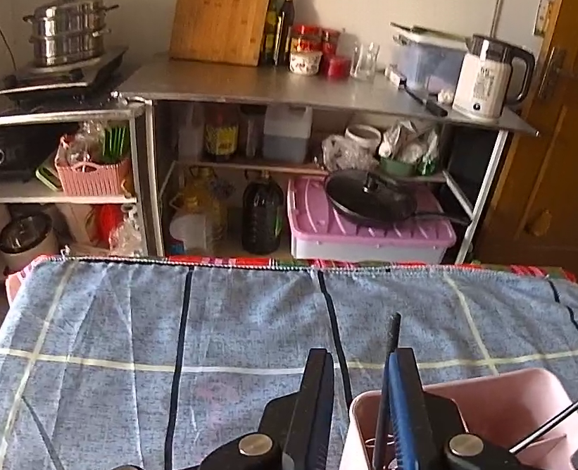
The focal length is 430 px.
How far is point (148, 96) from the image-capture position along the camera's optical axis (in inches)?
41.06

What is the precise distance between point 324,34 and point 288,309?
1169mm

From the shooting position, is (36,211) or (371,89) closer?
(371,89)

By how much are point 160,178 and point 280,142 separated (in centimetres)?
44.1

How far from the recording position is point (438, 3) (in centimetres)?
132.1

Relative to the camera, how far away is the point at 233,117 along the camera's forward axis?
4.660 feet

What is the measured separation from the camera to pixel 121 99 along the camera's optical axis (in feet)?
3.42

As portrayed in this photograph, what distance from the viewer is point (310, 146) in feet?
5.06

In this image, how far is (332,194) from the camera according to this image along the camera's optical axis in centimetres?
132.6

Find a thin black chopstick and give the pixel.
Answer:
(384,399)

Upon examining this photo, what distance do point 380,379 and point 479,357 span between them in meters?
0.12

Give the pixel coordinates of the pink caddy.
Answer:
(512, 433)

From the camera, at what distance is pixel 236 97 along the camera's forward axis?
41.54 inches

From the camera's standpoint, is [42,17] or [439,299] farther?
[42,17]

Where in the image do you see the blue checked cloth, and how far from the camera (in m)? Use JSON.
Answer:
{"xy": [102, 391], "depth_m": 0.369}

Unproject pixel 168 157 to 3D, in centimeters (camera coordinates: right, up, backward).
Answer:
(-39.6, 24.9, -135.9)

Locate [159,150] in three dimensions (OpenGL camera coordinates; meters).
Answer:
(-0.381, 0.242, -1.204)

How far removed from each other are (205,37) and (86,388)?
4.060ft

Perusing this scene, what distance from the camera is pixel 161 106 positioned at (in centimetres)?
118.0

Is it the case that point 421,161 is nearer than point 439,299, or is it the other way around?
point 439,299
